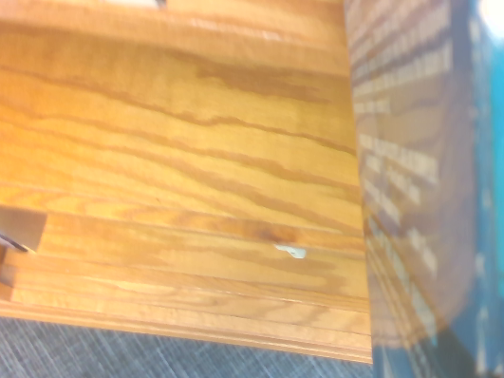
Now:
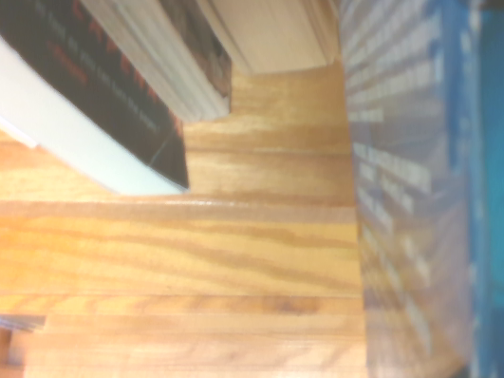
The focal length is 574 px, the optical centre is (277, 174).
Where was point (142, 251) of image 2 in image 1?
[137, 163]
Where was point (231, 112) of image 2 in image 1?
out of view
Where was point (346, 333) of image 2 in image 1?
[328, 294]
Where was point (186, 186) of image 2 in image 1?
[165, 2]
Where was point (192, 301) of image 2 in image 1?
[178, 215]
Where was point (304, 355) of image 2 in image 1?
[284, 309]
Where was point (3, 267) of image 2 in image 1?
[4, 160]
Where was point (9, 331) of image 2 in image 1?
[3, 247]
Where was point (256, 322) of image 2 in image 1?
[242, 272]
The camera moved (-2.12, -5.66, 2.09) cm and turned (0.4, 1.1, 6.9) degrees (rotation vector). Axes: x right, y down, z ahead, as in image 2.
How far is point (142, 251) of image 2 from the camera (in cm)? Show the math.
In image 1: (137, 163)
Lens distortion: small
Without the rotation = (137, 163) rotated by (-0.4, -1.1, -6.9) degrees = (125, 185)
Disparity in y = 185 - 251 = -66 px
Pixels from centre = 185 - 174 = 11 px
Depth = (focal length * move down - pixels from centre * move ahead) / disparity = (574 * (-5.66) - 11 * 2.09) / (-66) = (-3248.84 - 22.99) / (-66) = -3271.83 / (-66) = 49.6 cm
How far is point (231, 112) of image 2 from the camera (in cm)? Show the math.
In image 1: out of view, so can't triangulate
Depth by eye: about 19.3 cm
